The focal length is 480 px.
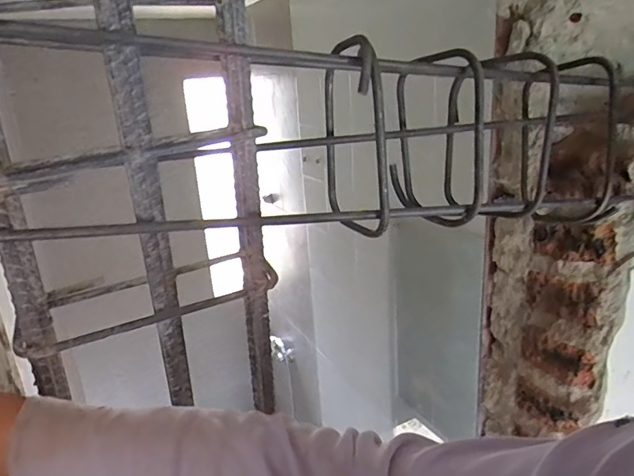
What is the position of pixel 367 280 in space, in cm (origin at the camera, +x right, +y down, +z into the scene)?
(18.6, 15.5, 175.7)

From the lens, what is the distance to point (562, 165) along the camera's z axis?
1.845 ft

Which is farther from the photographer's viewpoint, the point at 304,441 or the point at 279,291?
the point at 279,291

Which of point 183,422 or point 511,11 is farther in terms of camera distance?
point 511,11

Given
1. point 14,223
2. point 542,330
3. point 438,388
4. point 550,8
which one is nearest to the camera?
point 14,223

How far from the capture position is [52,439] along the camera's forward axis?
0.966ft

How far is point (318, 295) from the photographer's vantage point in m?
2.001

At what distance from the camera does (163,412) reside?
1.042ft

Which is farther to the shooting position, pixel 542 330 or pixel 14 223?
pixel 542 330

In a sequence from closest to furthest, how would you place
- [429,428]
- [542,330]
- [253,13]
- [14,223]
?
[14,223]
[542,330]
[253,13]
[429,428]

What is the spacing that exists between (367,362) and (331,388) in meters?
0.308

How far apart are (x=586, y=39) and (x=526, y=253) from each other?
261 millimetres

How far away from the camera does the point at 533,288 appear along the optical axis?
0.632 m

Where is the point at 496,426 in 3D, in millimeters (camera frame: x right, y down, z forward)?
(275, 289, 739)

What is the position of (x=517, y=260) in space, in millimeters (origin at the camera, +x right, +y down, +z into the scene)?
(268, 30, 642)

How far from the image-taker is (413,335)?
154.2 centimetres

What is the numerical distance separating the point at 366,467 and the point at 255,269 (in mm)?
175

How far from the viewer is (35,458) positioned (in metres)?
0.288

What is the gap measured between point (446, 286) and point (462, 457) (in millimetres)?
1123

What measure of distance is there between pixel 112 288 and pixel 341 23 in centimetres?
128.1

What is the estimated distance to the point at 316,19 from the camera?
5.123 feet

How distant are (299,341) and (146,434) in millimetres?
2088

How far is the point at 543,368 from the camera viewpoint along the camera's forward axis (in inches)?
24.96
